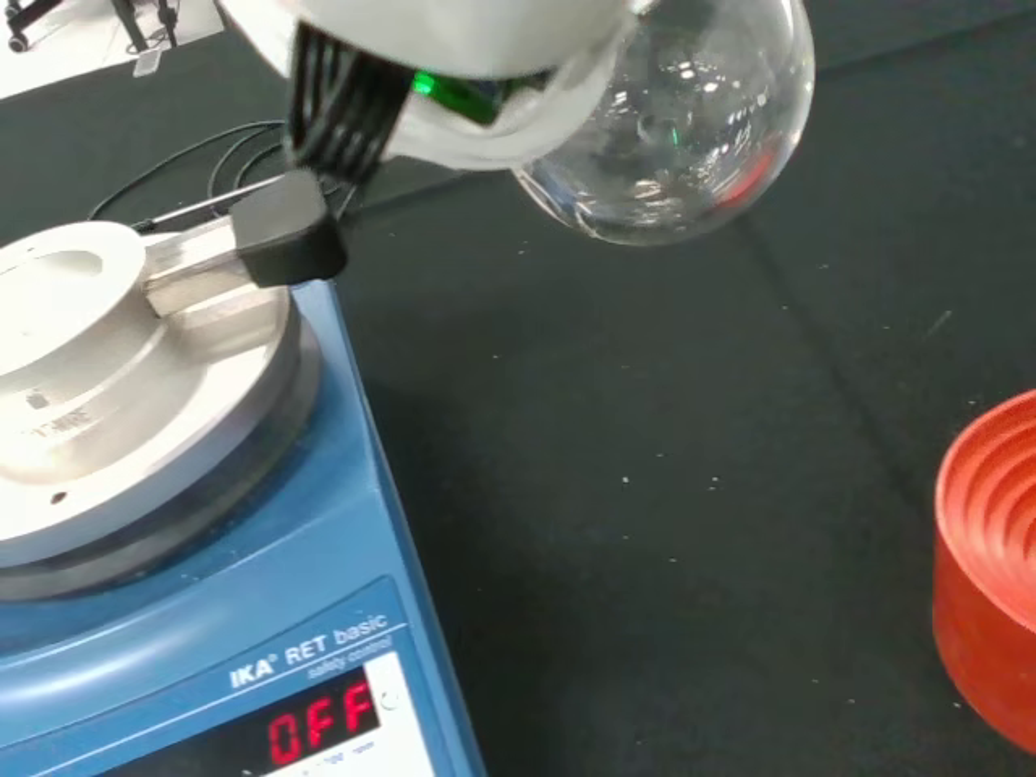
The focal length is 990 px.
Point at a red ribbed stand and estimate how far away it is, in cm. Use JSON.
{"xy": [988, 478], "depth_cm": 26.6}
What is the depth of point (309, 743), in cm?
24.7
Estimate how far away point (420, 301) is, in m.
0.457
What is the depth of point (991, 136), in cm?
44.8
